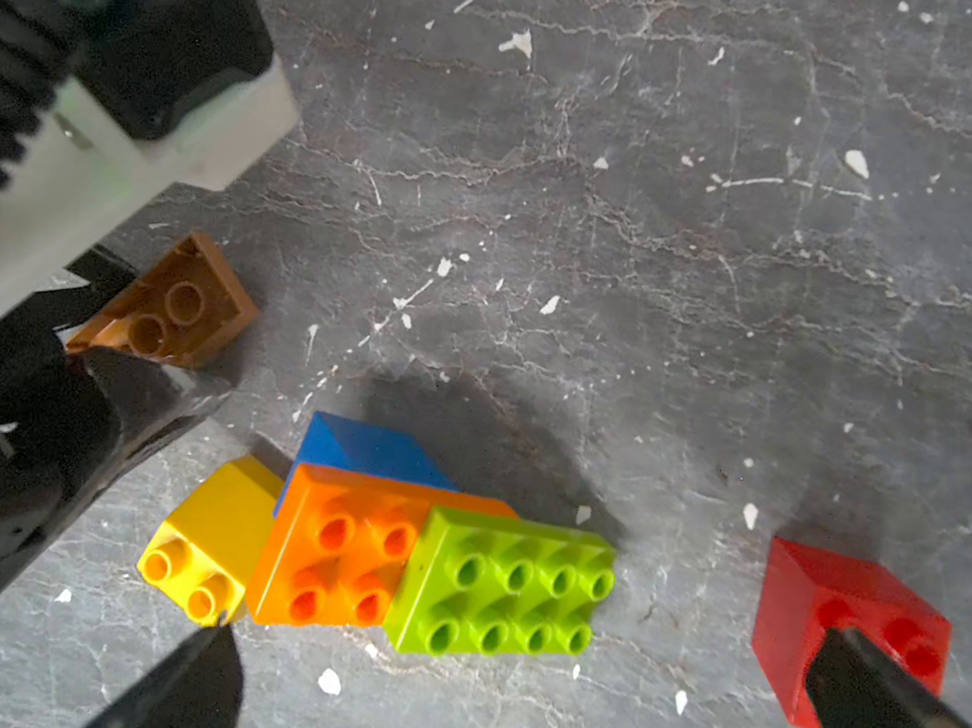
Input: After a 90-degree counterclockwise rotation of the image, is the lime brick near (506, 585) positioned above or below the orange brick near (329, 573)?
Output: above
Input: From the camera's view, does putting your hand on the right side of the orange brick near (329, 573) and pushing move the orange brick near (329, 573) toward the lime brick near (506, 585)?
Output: no
